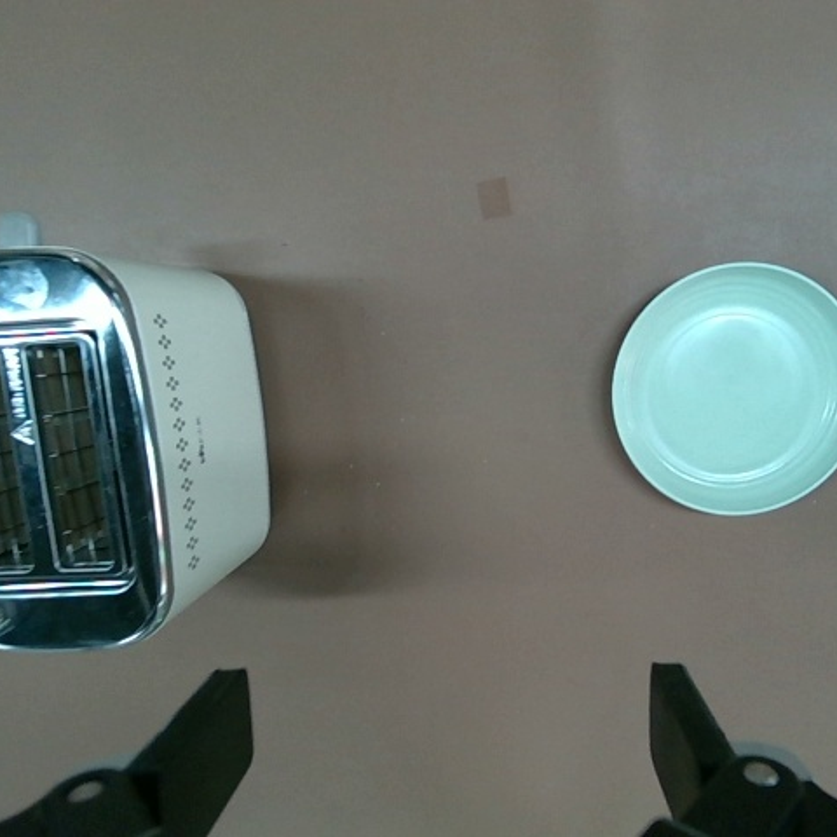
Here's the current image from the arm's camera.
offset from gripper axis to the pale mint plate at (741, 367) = Right 207 millimeters and up 76 millimeters
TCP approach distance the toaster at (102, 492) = 242 millimeters
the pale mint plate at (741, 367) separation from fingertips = 446 millimeters
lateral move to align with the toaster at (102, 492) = Left 229 millimeters
